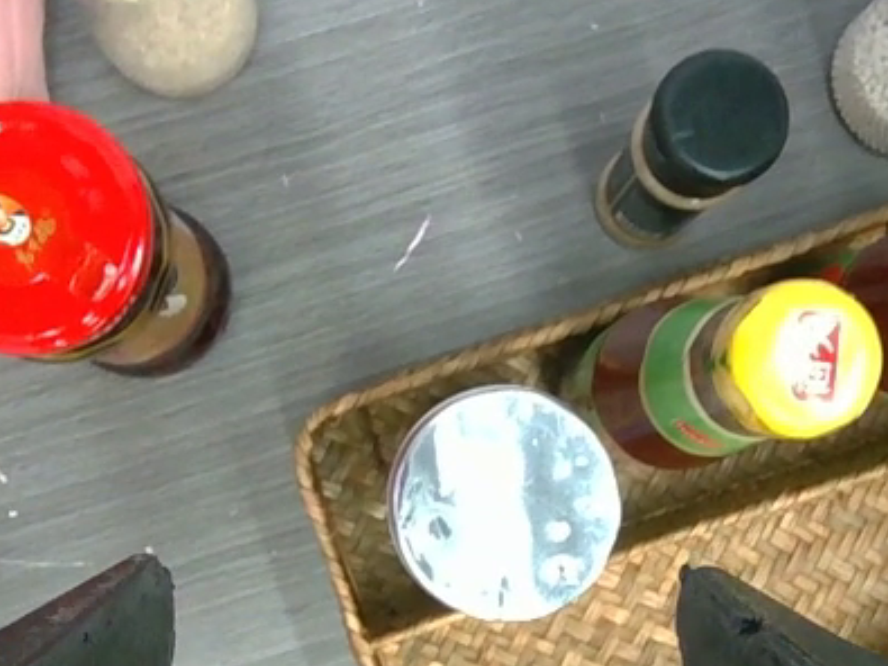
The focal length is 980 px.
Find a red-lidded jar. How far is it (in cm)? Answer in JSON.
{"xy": [64, 271], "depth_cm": 24.8}
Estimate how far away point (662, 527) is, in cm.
34.6
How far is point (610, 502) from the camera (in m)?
0.240
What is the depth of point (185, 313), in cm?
31.9
